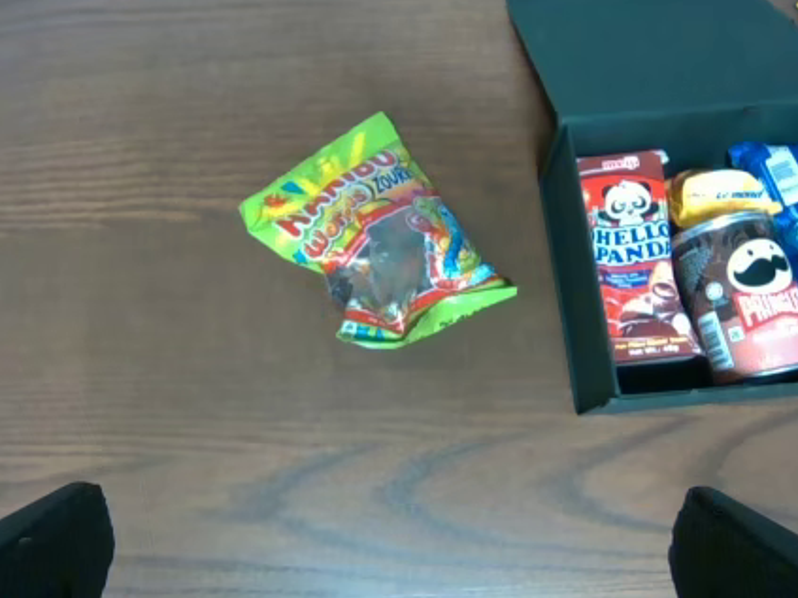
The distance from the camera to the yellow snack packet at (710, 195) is forty centimetres.
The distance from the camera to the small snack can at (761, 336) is thirty-six centimetres.
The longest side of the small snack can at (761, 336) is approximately ten centimetres.
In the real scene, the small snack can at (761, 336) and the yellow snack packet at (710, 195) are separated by ten centimetres, point to point.
